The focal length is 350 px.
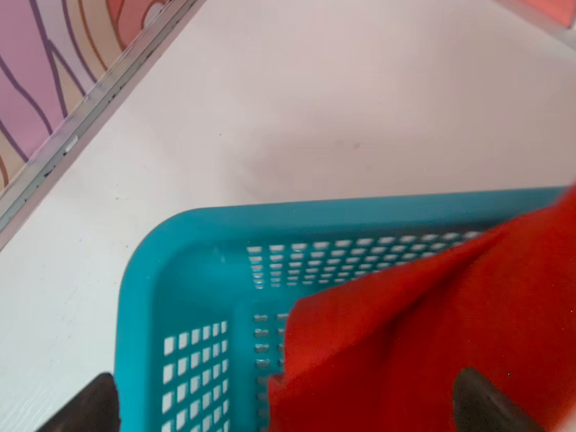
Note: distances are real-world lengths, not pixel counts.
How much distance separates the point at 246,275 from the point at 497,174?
210 mm

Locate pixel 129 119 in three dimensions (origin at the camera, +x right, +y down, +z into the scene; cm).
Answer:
(-12.3, -7.0, 26.4)

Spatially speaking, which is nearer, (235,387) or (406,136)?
(235,387)

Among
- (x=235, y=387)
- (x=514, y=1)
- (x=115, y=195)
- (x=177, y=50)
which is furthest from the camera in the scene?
(x=514, y=1)

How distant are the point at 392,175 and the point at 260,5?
0.18 metres

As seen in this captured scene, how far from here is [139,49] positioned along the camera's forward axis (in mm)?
320

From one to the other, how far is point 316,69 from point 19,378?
0.29m

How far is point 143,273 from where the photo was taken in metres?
0.14

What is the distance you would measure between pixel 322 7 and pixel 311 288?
0.22m

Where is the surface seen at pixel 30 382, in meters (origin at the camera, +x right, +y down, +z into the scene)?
(-0.167, 0.100, 0.227)

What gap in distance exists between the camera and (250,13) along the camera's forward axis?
0.29m

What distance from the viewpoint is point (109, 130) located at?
261 millimetres

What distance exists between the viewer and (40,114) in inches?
11.08

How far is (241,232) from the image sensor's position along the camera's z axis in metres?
0.15

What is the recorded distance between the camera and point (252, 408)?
228mm

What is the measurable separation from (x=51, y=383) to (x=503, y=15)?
0.44m

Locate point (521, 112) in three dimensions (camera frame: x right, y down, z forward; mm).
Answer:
(192, -80, 286)

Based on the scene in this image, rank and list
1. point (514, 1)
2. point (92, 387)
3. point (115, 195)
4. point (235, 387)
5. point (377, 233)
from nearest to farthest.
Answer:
point (92, 387) → point (377, 233) → point (235, 387) → point (115, 195) → point (514, 1)

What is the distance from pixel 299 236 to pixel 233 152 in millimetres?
132

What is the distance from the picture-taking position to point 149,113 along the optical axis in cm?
26.5

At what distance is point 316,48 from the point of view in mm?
286

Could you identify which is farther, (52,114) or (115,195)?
(52,114)

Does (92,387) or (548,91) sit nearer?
(92,387)
